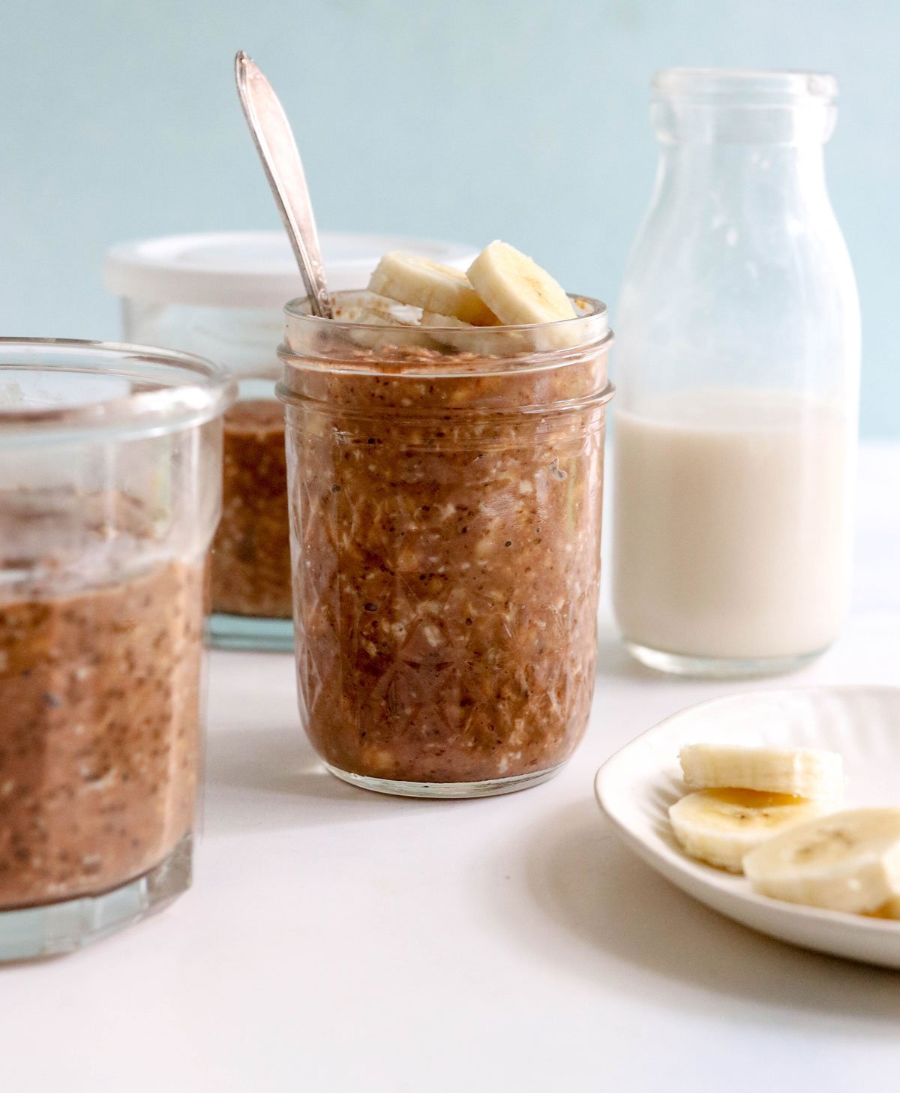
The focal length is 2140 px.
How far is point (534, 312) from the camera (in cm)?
42.6
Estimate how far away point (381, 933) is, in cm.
39.6
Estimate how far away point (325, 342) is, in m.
0.432
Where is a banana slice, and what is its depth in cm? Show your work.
Pixel: (734, 822)
Edge pixels: (675, 833), (832, 806)
Size in pixels = √((832 − 675)² + (833 − 806)²) = 159 px
Actual size ≈ 3.0 cm
Distance from the camera = focal length × actual size ÷ size in pixels = 2140 × 3.0 ÷ 159 = 40.4 cm
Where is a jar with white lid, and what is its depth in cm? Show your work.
Pixel: (244, 340)
Edge pixels: (241, 232), (256, 648)
Size in pixels = √((256 − 241)² + (648 − 232)²) = 416 px
Actual size ≈ 10.3 cm
Distance from the camera = focal length × actual size ÷ size in pixels = 2140 × 10.3 ÷ 416 = 53.0 cm
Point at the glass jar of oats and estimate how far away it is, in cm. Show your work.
Pixel: (445, 542)
Edge pixels: (440, 328), (449, 796)
Size in pixels = √((449 − 440)² + (796 − 328)²) = 468 px
Actual size ≈ 9.5 cm
Distance from the camera = focal length × actual size ÷ size in pixels = 2140 × 9.5 ÷ 468 = 43.4 cm
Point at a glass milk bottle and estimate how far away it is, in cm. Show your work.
Pixel: (735, 384)
Edge pixels: (727, 672), (744, 73)
Size in pixels = √((744 − 727)² + (672 − 73)²) = 599 px
Actual size ≈ 14.2 cm
Distance from the camera = focal length × actual size ÷ size in pixels = 2140 × 14.2 ÷ 599 = 50.7 cm
